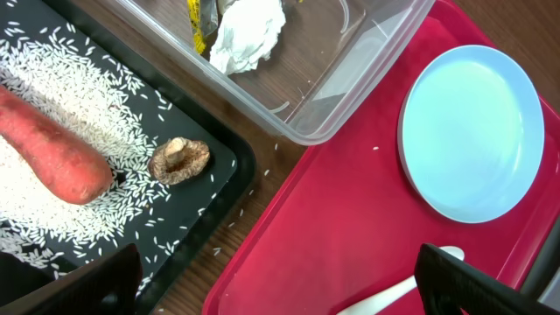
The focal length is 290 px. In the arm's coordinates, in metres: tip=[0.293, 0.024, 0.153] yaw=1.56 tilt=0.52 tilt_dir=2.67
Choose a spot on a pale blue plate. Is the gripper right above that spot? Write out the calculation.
Pale blue plate: at (471, 128)
Spot straight below the gripper: (234, 197)
Offset right in the picture ~ 0.261 m
Offset up in the picture ~ 0.070 m
Picture right, in the arm's axes = (cos(yaw), sin(yaw)) = (cos(1.56), sin(1.56)) = (0.011, 1.000)
Picture up, in the arm's axes = (-sin(yaw), cos(yaw)) = (-1.000, 0.011)
Move = offset right * picture right + offset up * picture up = 0.261 * (0.011, 1.000) + 0.070 * (-1.000, 0.011) = (-0.067, 0.262) m
New position = tip + move = (0.293, 0.024) + (-0.067, 0.262) = (0.226, 0.286) m
Length of the move = sqrt((-0.067)**2 + 0.262**2) = 0.270 m
Lined up (within 0.02 m)? 0.270 >= 0.02, so no
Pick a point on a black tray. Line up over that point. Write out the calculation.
Black tray: at (197, 123)
Spot straight below the gripper: (234, 197)
Offset right in the picture ~ -0.032 m
Offset up in the picture ~ 0.063 m
Picture right, in the arm's axes = (cos(yaw), sin(yaw)) = (cos(1.56), sin(1.56)) = (0.011, 1.000)
Picture up, in the arm's axes = (-sin(yaw), cos(yaw)) = (-1.000, 0.011)
Move = offset right * picture right + offset up * picture up = -0.032 * (0.011, 1.000) + 0.063 * (-1.000, 0.011) = (-0.063, -0.031) m
New position = tip + move = (0.293, 0.024) + (-0.063, -0.031) = (0.230, -0.007) m
Length of the move = sqrt((-0.063)**2 + (-0.031)**2) = 0.070 m
Lined up before moving (within 0.02 m)? 0.070 >= 0.02, so no
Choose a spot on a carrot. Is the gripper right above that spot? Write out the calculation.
Carrot: at (71, 169)
Spot straight below the gripper: (234, 197)
Offset right in the picture ~ -0.111 m
Offset up in the picture ~ 0.026 m
Picture right, in the arm's axes = (cos(yaw), sin(yaw)) = (cos(1.56), sin(1.56)) = (0.011, 1.000)
Picture up, in the arm's axes = (-sin(yaw), cos(yaw)) = (-1.000, 0.011)
Move = offset right * picture right + offset up * picture up = -0.111 * (0.011, 1.000) + 0.026 * (-1.000, 0.011) = (-0.027, -0.111) m
New position = tip + move = (0.293, 0.024) + (-0.027, -0.111) = (0.266, -0.087) m
Length of the move = sqrt((-0.027)**2 + (-0.111)**2) = 0.114 m
Lined up (within 0.02 m)? 0.114 >= 0.02, so no
